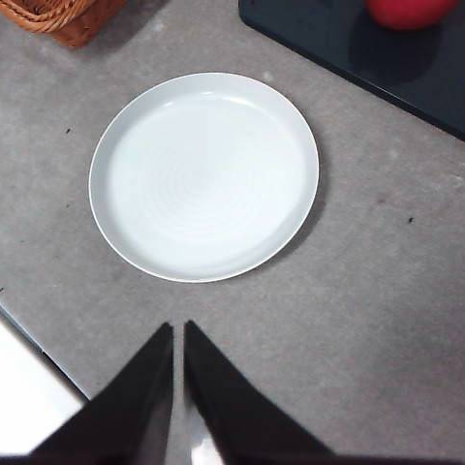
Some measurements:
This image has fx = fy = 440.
How broad is the plate?
(A) 0.28 m
(B) 0.18 m
(C) 0.62 m
(D) 0.41 m
(B)
Distance of the plate from the lens?
(A) 0.36 m
(B) 0.77 m
(A)
Could you work out the distance between the plate seen at (203, 174) and the woven basket seen at (73, 21)?
(A) 0.12 m
(B) 0.19 m
(B)
